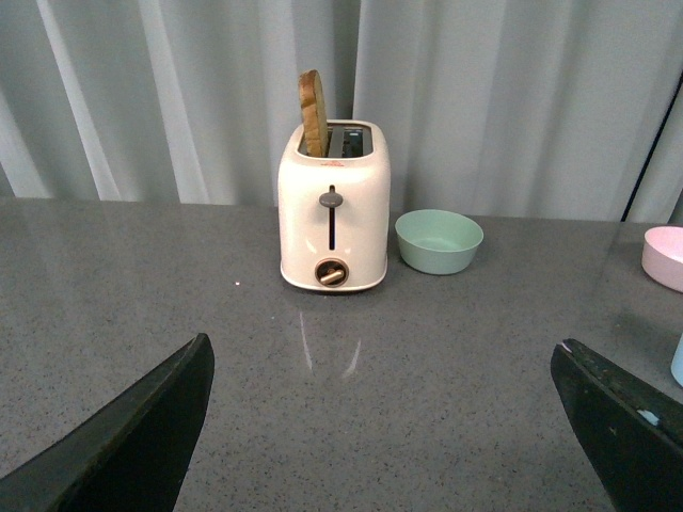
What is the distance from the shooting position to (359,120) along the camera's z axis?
2.109 ft

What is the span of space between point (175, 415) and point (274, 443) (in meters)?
0.300

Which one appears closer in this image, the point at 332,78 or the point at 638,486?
the point at 638,486

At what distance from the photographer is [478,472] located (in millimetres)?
336

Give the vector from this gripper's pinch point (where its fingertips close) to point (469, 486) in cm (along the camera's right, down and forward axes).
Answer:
(8.9, 15.1, 22.3)

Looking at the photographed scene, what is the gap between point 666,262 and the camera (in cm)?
55.2

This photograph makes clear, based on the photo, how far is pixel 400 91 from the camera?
64.9 centimetres

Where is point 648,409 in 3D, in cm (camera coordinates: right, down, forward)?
(5.3, 2.6, 7.3)

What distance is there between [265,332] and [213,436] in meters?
0.136

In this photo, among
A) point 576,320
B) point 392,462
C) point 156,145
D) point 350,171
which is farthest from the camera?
point 156,145

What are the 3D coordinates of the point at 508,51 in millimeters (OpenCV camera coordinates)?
(234, -294, 591)

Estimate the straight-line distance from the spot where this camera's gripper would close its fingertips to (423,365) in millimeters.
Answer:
350

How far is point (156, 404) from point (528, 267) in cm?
60.4

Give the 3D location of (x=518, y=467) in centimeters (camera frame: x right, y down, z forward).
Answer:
(14.2, 16.5, 33.9)

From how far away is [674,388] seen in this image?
412 millimetres

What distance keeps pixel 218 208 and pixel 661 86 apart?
2.345 feet

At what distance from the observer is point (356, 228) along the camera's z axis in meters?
0.470

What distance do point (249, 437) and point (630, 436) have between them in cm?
33.2

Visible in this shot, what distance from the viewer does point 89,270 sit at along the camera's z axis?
22.83 inches

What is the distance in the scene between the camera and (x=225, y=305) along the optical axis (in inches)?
20.23

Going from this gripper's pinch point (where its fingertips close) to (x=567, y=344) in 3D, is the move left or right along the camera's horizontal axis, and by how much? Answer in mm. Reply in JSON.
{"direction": "right", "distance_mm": 43}

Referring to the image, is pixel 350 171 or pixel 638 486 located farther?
pixel 350 171

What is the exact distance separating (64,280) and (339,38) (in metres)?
0.502

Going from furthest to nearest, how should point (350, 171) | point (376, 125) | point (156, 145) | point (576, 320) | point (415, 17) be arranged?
point (156, 145) → point (376, 125) → point (415, 17) → point (576, 320) → point (350, 171)

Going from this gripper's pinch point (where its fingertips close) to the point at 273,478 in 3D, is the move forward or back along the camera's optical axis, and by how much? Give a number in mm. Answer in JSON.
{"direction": "forward", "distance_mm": 227}

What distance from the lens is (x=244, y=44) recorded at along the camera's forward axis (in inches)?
25.08

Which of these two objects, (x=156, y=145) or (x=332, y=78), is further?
(x=156, y=145)
